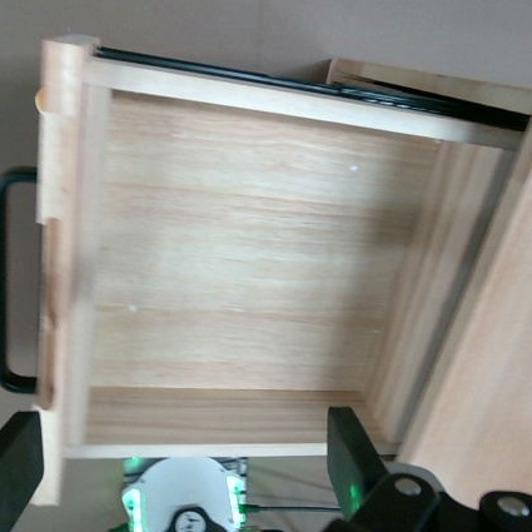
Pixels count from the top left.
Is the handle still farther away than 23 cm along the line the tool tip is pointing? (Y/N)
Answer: N
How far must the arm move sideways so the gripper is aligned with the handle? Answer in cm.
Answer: Maybe 12.6 cm left.
